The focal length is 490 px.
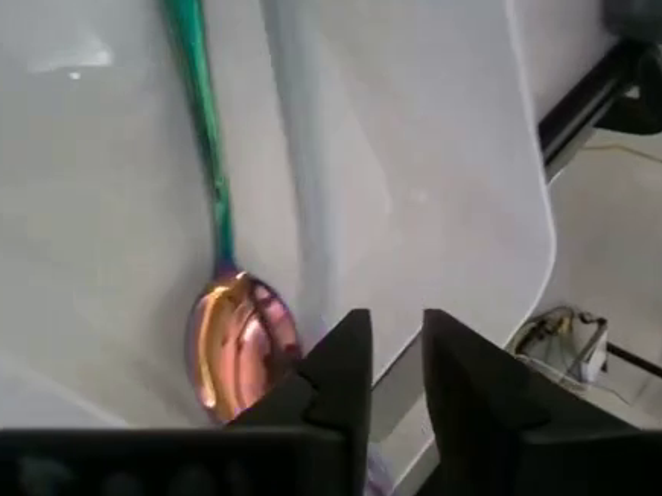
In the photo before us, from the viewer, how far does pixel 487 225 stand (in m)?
0.191

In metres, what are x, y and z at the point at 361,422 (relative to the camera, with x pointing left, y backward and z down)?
(-0.004, -0.067, 0.023)

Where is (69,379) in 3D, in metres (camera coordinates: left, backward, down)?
(0.082, -0.159, 0.041)

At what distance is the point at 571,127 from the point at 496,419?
0.909 feet

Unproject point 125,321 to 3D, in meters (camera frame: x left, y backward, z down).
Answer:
(0.065, -0.159, 0.023)

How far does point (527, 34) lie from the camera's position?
0.257 metres

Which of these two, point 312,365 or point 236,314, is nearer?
point 312,365

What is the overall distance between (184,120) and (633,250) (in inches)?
114.92

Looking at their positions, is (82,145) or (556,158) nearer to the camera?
(82,145)

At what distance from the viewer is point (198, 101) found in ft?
0.494

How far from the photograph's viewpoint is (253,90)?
161mm

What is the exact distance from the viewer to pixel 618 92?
12.34 inches

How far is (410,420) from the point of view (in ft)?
0.611

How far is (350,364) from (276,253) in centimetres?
11.3

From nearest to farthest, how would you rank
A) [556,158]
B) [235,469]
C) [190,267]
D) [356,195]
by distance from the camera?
[235,469] < [190,267] < [356,195] < [556,158]

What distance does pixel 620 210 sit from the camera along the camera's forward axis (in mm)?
2284

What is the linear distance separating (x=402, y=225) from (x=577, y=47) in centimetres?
18.3

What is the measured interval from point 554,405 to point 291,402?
35 millimetres

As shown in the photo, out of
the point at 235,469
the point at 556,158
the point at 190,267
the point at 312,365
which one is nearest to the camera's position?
the point at 235,469

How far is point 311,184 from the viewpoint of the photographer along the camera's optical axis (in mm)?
190

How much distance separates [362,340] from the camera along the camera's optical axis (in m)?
0.088

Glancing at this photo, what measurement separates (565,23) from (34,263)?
11.32 inches

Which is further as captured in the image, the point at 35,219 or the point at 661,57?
the point at 661,57
